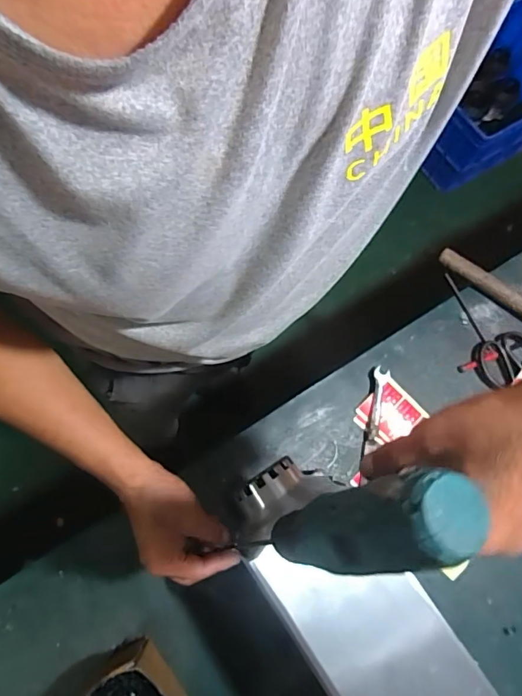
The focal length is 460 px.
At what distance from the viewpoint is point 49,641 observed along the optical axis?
0.58 metres

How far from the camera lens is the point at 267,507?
0.52 m

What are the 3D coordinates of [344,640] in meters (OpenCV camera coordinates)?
(0.077, 0.282, 0.454)

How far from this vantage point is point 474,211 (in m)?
1.71

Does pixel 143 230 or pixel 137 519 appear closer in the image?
pixel 143 230

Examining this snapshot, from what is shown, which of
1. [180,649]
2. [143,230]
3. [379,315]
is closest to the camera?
[143,230]

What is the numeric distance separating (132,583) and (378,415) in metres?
0.43

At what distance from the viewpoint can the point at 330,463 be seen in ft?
2.29

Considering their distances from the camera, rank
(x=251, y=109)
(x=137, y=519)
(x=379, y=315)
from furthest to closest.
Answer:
(x=379, y=315)
(x=137, y=519)
(x=251, y=109)

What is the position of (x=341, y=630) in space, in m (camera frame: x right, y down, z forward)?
(0.076, 0.275, 0.458)

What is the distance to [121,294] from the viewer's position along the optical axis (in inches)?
10.01

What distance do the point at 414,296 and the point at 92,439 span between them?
1392 millimetres

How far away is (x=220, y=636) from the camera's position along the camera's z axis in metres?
0.62

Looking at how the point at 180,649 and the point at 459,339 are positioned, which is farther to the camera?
the point at 459,339

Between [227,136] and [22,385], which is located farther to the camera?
[22,385]

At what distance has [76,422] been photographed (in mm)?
404

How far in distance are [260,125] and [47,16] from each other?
0.09 meters

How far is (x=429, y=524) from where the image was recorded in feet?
0.74

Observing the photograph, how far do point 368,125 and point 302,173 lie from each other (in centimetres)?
3.9

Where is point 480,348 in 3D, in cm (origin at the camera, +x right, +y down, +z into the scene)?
(34.6, 0.2, 77.9)

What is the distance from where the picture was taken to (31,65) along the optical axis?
5.70 inches

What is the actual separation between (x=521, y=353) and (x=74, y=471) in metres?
1.17

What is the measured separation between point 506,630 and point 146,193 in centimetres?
74.9
